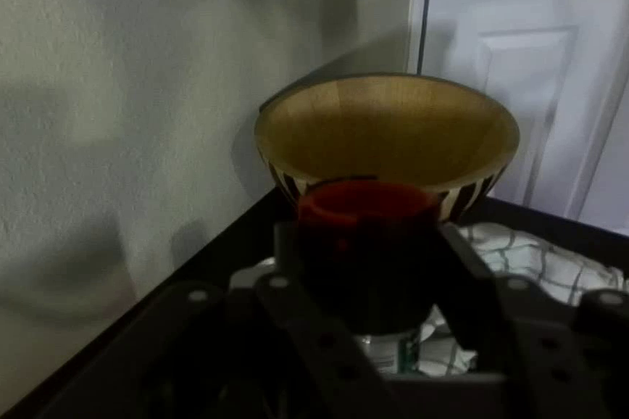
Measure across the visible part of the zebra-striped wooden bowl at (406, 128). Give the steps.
Real size: about 30.0 cm
Opposite edges: (255, 127), (512, 156)
Size in the image = sqrt((512 - 255)^2 + (156 - 127)^2) = 259 px
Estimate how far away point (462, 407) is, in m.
0.089
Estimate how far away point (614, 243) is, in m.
0.673
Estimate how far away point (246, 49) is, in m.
0.676
